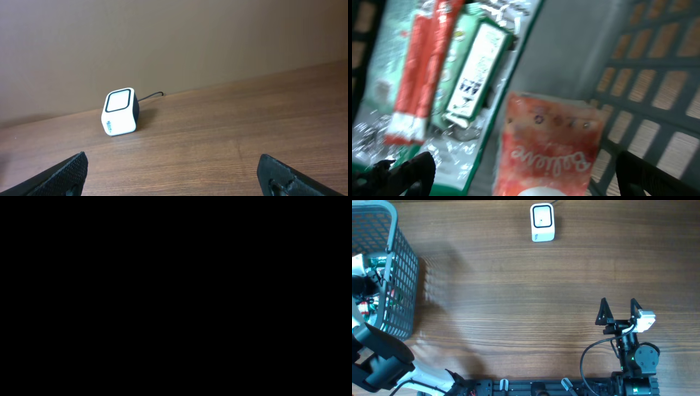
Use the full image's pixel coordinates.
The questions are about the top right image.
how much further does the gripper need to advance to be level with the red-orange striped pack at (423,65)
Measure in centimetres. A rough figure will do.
About 7 centimetres.
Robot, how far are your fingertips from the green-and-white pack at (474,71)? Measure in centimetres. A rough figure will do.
About 9 centimetres.
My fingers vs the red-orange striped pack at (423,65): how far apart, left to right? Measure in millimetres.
Left: 86 millimetres.
